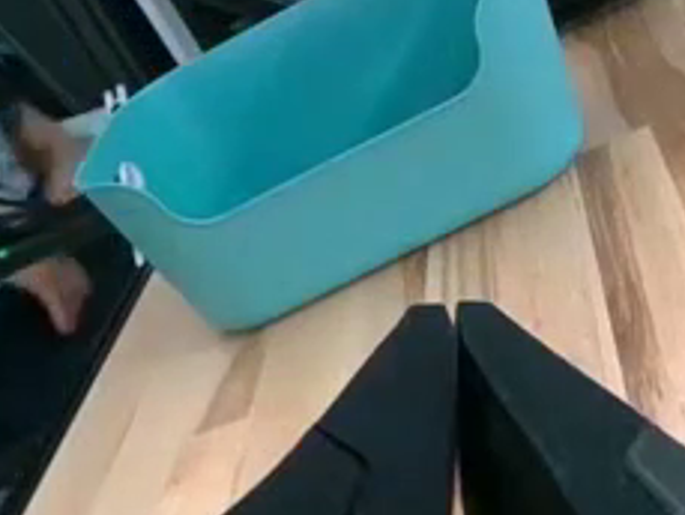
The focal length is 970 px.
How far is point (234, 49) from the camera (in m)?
0.623
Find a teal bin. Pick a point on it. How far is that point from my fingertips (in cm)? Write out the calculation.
Where the fingertips would meet: pixel (462, 335), depth: about 10.9 cm
Teal bin: pixel (459, 118), depth: about 46.9 cm
Forward = object depth - fingertip depth = 46.9 - 10.9 = 36.0 cm
Right of the fingertips: about 3.3 cm
Down from the fingertips: about -4.4 cm
Distance = sqrt(forward^2 + right^2 + down^2) = sqrt(36.0^2 + 3.3^2 + (-4.4)^2) = 36.4 cm
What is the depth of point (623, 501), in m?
0.062
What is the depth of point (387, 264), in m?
0.528
